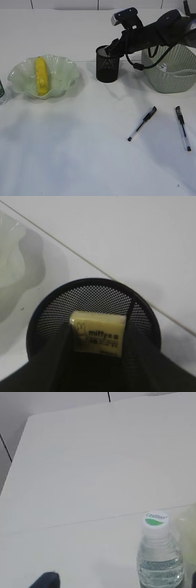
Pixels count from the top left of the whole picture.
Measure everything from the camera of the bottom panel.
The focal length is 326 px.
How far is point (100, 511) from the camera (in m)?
0.653
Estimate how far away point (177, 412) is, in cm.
92.0
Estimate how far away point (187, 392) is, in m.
1.007
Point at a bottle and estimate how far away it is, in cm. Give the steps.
Position in the image: (161, 569)
Endpoints: (137, 566), (183, 566)
Apparent span = 183 - 137 = 46 px
Actual span ~ 5.7 cm
Distance from the camera = focal length * actual span / apparent span = 326 * 5.7 / 46 = 40.4 cm
